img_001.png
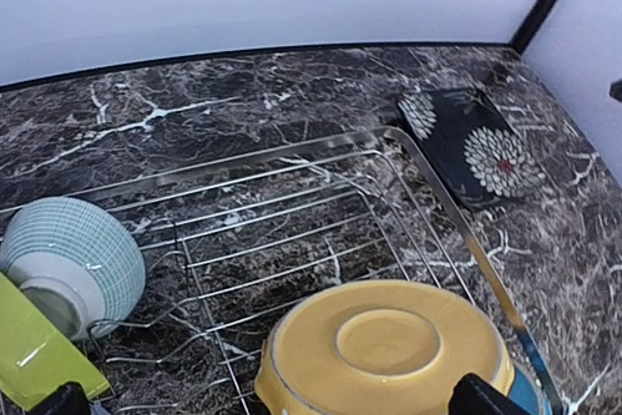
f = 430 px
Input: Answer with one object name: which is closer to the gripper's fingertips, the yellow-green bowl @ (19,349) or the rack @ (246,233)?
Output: the yellow-green bowl
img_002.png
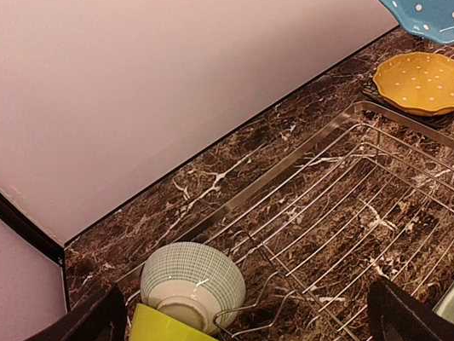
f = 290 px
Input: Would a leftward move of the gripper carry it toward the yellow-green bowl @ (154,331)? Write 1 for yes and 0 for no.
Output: 1
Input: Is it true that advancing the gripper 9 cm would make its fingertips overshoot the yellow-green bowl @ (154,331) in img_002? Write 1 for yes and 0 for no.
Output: 1
